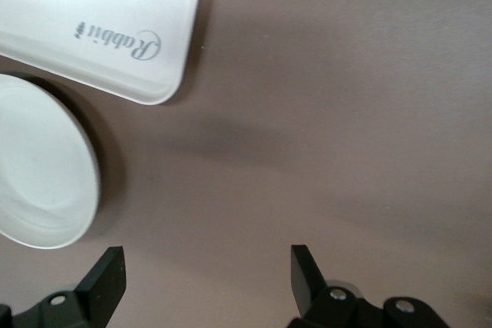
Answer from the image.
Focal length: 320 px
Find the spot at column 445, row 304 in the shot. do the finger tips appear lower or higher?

The finger tips are higher in the shot.

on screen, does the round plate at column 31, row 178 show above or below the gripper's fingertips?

The round plate at column 31, row 178 appears above the gripper's fingertips in the photo.

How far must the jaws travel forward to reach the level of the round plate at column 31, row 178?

Something like 20.5 cm.

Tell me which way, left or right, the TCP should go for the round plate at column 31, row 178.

left

